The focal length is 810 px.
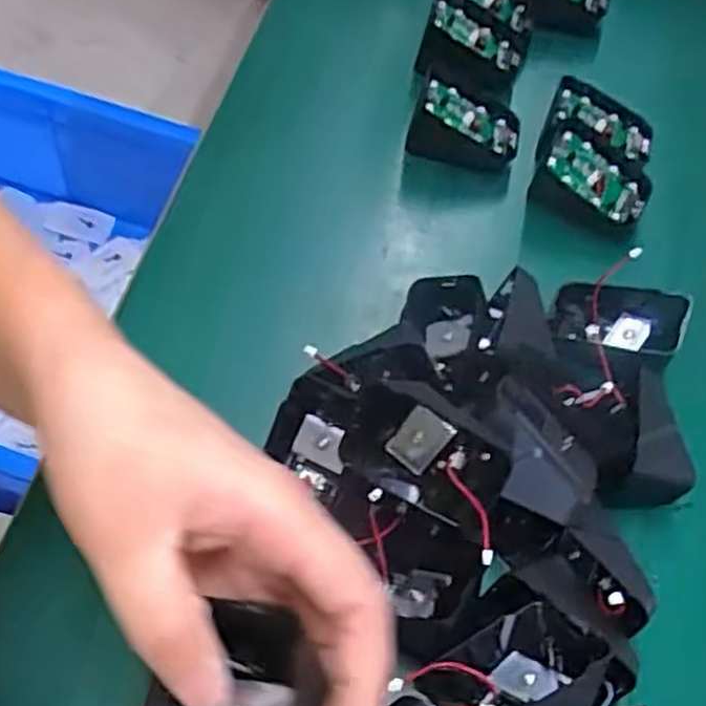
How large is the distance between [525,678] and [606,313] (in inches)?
9.01

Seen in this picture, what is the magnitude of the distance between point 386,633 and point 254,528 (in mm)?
46

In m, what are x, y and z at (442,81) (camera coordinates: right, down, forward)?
(0.054, -0.163, 0.531)

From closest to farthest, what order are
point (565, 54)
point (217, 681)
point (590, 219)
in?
point (217, 681), point (590, 219), point (565, 54)

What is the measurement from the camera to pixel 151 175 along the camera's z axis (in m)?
0.847

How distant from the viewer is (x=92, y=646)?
34.5 centimetres

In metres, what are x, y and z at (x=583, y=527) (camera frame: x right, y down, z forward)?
(0.101, 0.078, 0.351)

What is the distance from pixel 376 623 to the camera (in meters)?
0.209

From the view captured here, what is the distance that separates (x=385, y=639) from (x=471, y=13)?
49.2 cm

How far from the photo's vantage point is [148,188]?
2.816 ft

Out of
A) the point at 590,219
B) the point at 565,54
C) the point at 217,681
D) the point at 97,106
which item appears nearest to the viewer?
the point at 217,681

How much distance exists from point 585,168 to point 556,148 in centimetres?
2.4

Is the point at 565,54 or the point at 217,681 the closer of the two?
the point at 217,681

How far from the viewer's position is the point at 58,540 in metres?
0.336

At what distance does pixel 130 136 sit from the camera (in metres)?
0.835

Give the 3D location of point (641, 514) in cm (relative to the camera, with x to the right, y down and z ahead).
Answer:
(14.5, 8.3, 40.5)

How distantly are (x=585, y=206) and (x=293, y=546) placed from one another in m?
0.370

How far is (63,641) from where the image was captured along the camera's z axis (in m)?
0.342

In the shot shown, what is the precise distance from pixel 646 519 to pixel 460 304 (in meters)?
0.145

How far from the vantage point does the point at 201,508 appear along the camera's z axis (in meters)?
0.206

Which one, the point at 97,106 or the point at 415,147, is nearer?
the point at 415,147

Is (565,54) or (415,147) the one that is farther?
(565,54)

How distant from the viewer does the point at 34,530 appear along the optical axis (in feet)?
1.096
